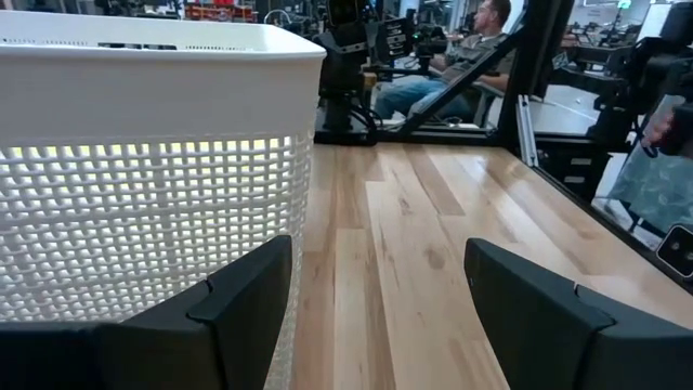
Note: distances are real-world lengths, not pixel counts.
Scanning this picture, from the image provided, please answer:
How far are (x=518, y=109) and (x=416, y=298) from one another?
55.5 cm

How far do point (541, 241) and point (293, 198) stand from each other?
1.154ft

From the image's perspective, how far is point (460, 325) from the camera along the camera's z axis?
11.02 inches

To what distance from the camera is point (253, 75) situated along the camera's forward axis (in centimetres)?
11.0

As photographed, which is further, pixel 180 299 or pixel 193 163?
pixel 193 163

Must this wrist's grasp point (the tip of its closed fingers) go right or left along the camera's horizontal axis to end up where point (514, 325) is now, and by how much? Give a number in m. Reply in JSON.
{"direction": "right", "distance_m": 0.028}

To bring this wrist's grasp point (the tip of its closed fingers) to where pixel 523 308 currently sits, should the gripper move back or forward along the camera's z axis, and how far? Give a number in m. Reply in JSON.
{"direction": "back", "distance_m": 0.032}

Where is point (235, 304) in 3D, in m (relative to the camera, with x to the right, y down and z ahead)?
(-0.022, 0.020, 0.067)

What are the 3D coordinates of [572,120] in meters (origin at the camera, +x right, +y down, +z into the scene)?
(0.496, -0.171, 0.771)

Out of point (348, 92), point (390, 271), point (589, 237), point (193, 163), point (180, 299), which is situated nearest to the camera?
point (180, 299)

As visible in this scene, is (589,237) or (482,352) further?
(589,237)

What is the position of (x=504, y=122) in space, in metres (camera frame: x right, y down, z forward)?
(0.325, -0.157, 0.731)

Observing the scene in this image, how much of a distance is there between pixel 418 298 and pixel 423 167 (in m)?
0.302

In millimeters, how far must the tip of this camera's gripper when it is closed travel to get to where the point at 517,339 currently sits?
43

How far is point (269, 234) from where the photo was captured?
0.466ft

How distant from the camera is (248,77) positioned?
0.361 feet

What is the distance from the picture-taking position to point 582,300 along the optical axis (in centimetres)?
6.6

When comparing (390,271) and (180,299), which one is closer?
(180,299)

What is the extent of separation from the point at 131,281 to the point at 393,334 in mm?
192

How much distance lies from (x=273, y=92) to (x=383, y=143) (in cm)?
56.0

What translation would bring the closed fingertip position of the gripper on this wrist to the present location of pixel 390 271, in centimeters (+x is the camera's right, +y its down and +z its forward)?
(2.9, 5.1, 22.4)

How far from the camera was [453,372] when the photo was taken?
0.242 m

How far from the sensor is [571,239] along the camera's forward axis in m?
0.398

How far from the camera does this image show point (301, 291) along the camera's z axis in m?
0.303

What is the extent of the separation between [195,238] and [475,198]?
1.360ft

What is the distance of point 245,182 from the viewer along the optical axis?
12.9cm

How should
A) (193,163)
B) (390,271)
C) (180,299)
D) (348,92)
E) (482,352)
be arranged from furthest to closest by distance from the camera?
(348,92) → (390,271) → (482,352) → (193,163) → (180,299)
